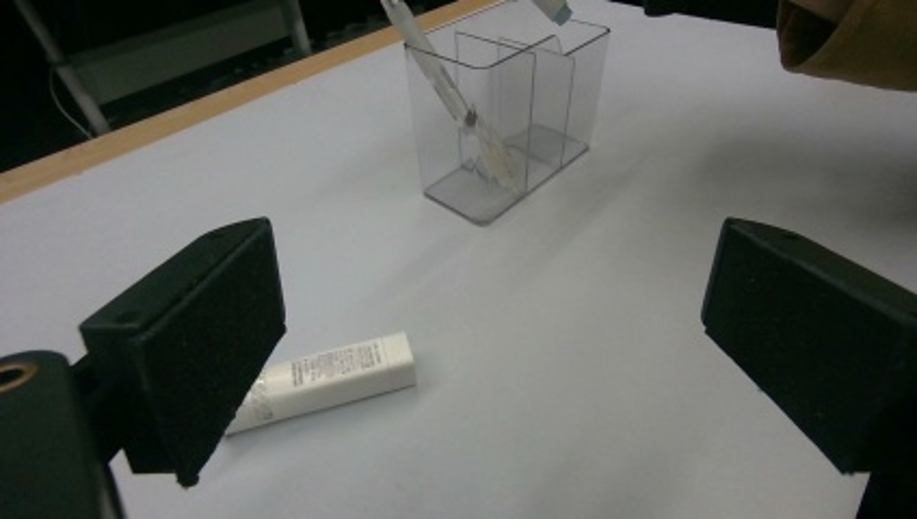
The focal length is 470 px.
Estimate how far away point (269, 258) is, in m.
0.087
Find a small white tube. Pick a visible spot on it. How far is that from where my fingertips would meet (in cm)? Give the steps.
Where the fingertips would meet: at (500, 268), depth ≈ 11.2 cm
Small white tube: at (362, 370), depth ≈ 20.4 cm
Forward = object depth - fingertip depth = 20.4 - 11.2 = 9.2 cm
Right of the fingertips ≈ -5.2 cm
Down from the fingertips ≈ 4.6 cm
Distance = √(forward² + right² + down²) = √(9.2² + (-5.2)² + 4.6²) = 11.5 cm
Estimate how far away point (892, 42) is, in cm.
24.8
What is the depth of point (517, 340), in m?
0.235
